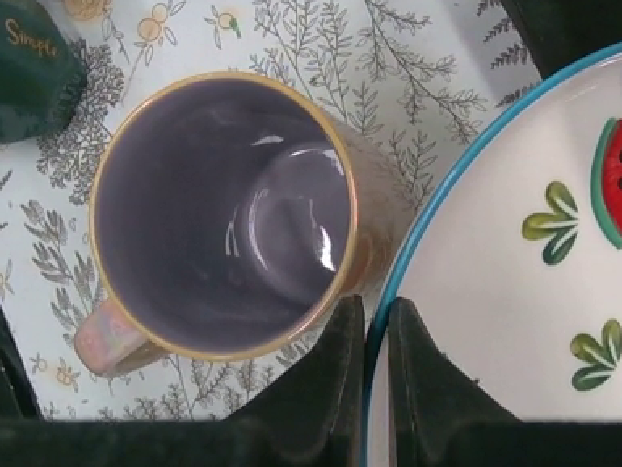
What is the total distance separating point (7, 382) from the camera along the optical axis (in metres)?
0.358

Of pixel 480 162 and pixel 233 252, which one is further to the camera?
pixel 233 252

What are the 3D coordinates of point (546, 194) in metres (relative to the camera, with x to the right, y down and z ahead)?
(0.060, -0.010, 0.156)

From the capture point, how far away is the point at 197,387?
32.1 centimetres

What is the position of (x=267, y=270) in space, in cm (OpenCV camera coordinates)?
(-2.0, 1.7, 30.0)

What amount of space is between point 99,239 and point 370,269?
0.085 meters

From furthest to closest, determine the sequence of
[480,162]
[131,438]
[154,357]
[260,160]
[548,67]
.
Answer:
1. [260,160]
2. [154,357]
3. [548,67]
4. [480,162]
5. [131,438]

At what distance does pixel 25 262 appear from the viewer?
352 millimetres

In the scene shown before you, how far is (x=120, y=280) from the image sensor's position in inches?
8.01

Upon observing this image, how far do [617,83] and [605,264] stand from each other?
4.8cm

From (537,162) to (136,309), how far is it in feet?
0.414

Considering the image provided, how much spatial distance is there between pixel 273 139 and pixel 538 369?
151 millimetres

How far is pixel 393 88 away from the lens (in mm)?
293

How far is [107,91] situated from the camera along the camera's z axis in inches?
13.34

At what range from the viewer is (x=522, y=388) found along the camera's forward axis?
0.529 feet

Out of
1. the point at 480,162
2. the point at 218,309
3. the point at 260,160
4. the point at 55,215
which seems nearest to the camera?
the point at 480,162

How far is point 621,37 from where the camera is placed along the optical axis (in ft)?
0.594

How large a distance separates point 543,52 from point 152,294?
0.470ft

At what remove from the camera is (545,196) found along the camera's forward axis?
15.6cm

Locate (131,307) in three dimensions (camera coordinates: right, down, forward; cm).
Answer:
(-5.4, 2.3, 20.1)

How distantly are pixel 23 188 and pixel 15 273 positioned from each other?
0.149 feet

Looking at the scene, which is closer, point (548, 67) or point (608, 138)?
point (608, 138)
